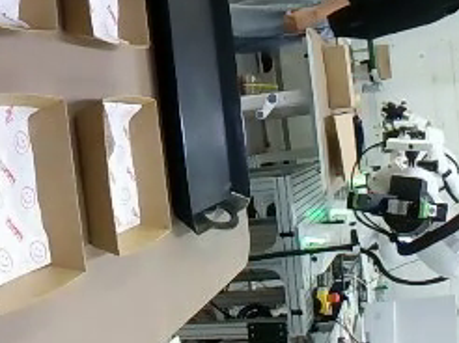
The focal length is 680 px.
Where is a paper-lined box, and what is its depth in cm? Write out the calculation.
Location: (2, 140)
Endpoints: (0, 94), (24, 304)
Size in pixels = √((24 - 0)² + (304 - 94)²) = 211 px
True size ≈ 15.6 cm
Depth = focal length · true size / size in pixels = 680 · 15.6 / 211 = 50.3 cm
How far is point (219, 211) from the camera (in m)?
0.956
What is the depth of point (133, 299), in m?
0.685
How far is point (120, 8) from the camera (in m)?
0.708
